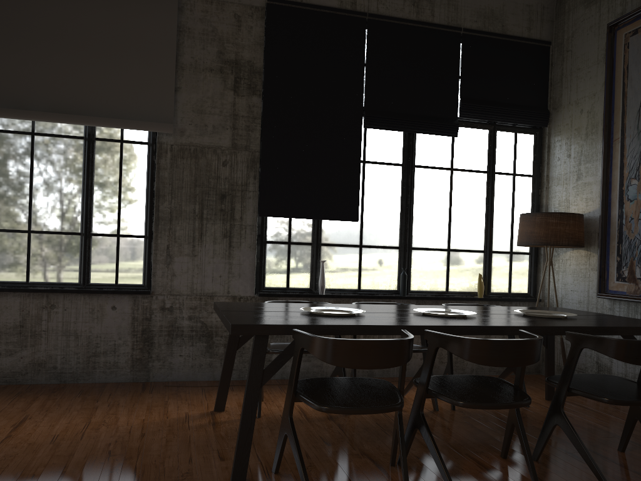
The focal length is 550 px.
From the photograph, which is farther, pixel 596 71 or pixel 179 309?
pixel 596 71

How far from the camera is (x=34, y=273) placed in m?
5.90

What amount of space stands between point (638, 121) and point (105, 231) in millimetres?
5839

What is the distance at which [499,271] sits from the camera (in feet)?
24.0

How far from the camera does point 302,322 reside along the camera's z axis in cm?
377

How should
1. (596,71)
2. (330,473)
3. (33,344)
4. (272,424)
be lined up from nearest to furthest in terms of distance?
(330,473), (272,424), (33,344), (596,71)

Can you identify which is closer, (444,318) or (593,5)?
(444,318)

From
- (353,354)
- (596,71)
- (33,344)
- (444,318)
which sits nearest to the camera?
(353,354)

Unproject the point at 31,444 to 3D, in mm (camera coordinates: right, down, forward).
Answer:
(-2110, 1357, 4052)

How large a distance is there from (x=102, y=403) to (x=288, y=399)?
8.33ft

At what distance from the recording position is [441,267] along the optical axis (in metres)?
7.10

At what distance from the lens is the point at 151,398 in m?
5.43

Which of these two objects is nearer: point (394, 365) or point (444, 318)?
point (394, 365)

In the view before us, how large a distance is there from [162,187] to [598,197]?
500 cm

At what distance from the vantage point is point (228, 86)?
6.29 meters

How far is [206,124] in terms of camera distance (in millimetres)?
6229

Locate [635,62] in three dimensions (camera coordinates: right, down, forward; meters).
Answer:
(3.37, -2.09, 5.95)

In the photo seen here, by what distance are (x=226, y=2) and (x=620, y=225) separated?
16.5 feet

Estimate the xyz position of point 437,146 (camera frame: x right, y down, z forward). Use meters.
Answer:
(1.49, -1.42, 7.06)

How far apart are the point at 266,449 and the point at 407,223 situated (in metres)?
3.69

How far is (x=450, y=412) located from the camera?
534 centimetres

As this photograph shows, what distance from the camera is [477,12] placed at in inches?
278

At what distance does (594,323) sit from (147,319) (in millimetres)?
4416
